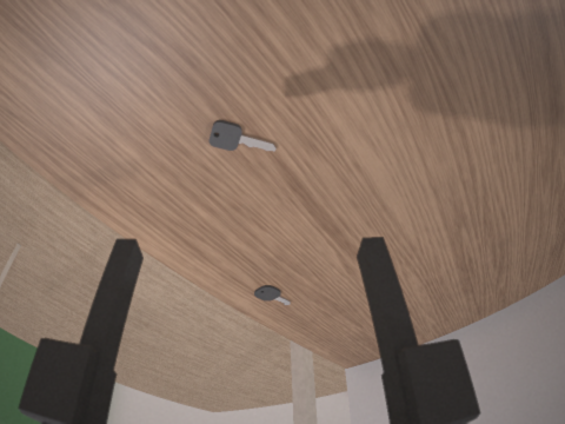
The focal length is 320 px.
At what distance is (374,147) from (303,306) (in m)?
0.218

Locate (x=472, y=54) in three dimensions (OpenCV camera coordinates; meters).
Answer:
(0.126, -0.101, 0.167)

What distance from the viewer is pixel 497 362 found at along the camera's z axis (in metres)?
0.412

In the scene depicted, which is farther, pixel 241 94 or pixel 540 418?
pixel 540 418

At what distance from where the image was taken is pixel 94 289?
2.013 meters

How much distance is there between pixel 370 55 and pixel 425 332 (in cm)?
44.3

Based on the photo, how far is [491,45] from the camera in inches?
6.33

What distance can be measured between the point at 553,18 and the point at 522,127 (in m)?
0.093

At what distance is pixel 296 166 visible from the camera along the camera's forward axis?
0.225 metres

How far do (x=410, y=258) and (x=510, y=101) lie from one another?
18.1cm

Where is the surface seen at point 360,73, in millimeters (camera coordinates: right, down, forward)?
(48, -83, 178)

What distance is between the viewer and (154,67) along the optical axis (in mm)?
166

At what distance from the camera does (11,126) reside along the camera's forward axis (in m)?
0.176

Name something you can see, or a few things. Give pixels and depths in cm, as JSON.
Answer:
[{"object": "key", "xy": [234, 137], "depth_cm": 20.1}]

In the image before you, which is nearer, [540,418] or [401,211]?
[401,211]

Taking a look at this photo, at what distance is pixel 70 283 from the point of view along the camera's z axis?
1.964 meters

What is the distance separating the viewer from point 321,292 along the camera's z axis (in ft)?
1.129

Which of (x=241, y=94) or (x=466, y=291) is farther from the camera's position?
(x=466, y=291)
